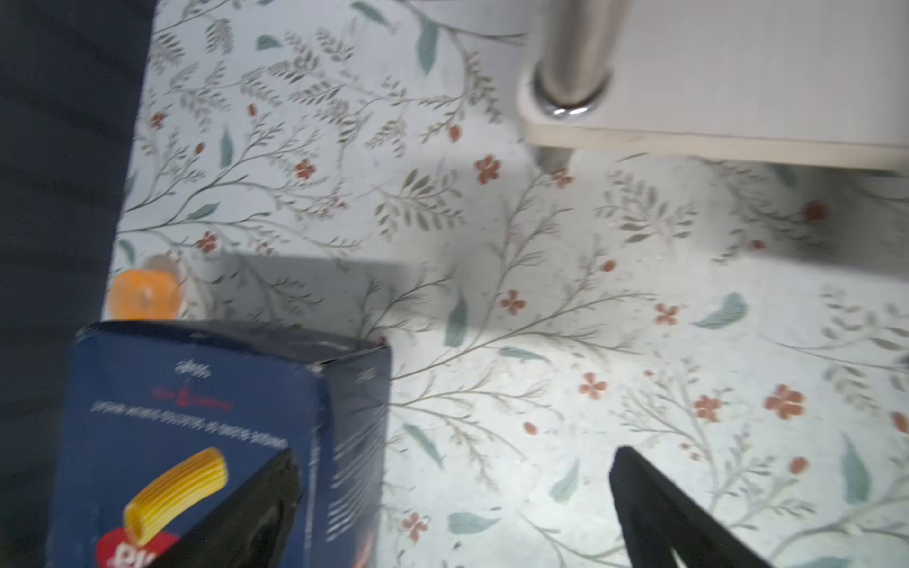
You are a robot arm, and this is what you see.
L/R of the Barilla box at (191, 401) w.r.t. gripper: left
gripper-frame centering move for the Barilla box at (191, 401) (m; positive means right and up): [-0.12, -0.02]
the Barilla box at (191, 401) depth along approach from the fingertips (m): 0.04
